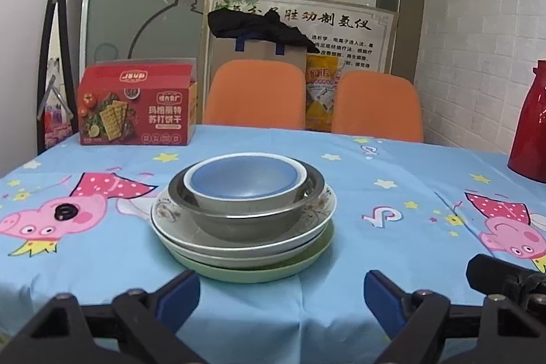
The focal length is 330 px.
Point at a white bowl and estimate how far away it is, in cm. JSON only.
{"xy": [242, 183], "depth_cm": 35.5}
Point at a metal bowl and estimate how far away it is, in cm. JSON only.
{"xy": [252, 227], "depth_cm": 26.9}
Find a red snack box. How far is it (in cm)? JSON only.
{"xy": [128, 103], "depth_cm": 54.6}
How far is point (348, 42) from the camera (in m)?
1.522
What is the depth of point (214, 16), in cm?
131.6
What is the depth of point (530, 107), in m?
0.645
